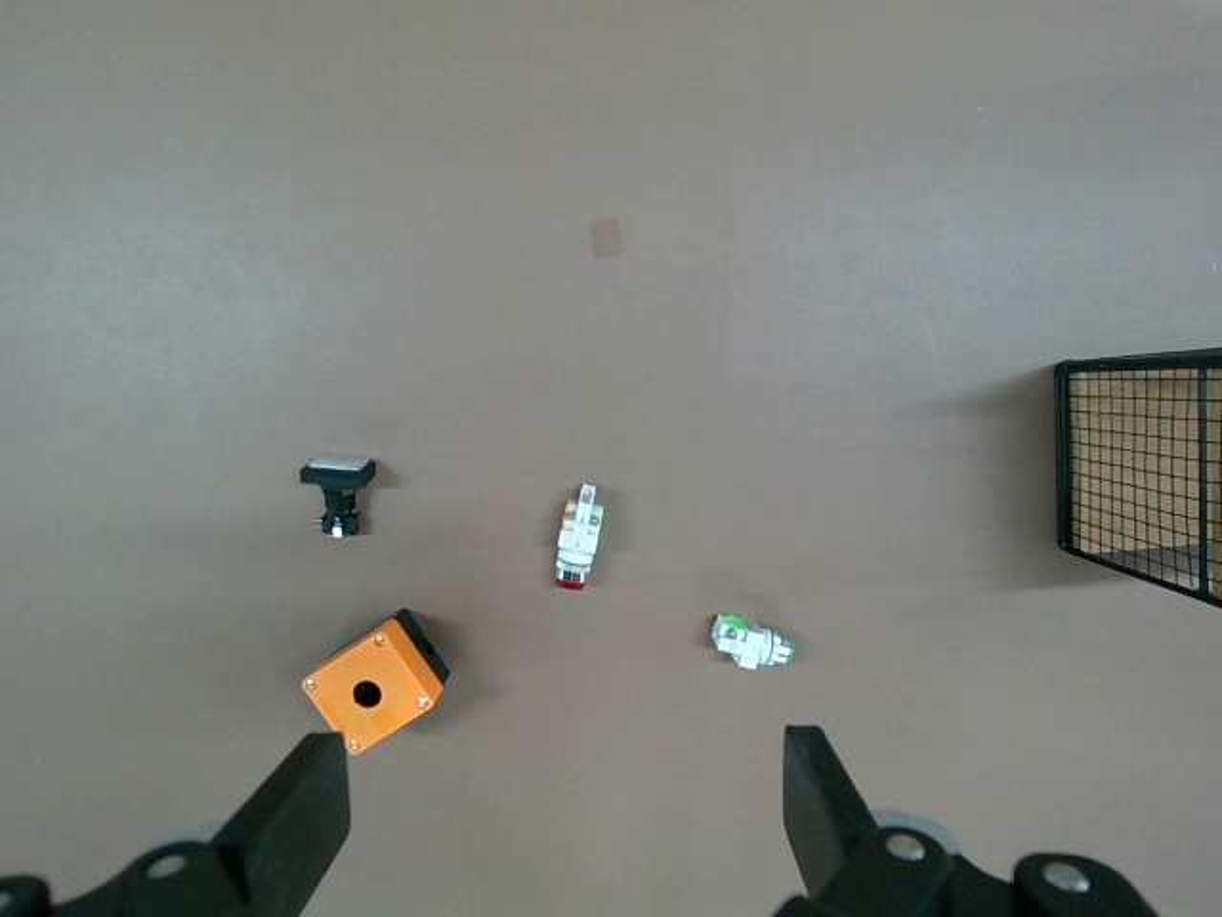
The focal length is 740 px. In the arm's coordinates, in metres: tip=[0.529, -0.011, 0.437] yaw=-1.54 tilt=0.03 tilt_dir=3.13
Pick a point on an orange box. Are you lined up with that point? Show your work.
Orange box: pixel (379, 682)
Where the gripper would land: (605, 476)
Gap right in the picture ≈ -0.175 m
Gap up in the picture ≈ -0.146 m
Picture right, in the arm's axes = (cos(yaw), sin(yaw)) = (cos(-1.54), sin(-1.54)) = (0.031, -1.000)
Picture up, in the arm's axes = (-sin(yaw), cos(yaw)) = (1.000, 0.031)
Move = gap right × picture right + gap up × picture up = -0.175 × (0.031, -1.000) + (-0.146) × (1.000, 0.031) = (-0.151, 0.170) m
Goal = tip + move = (0.529, -0.011) + (-0.151, 0.170) = (0.378, 0.159) m
Length of the move = √((-0.151)² + 0.170²) = 0.227 m
Lined up (within 0.02 m)? 0.227 ≥ 0.02, so no
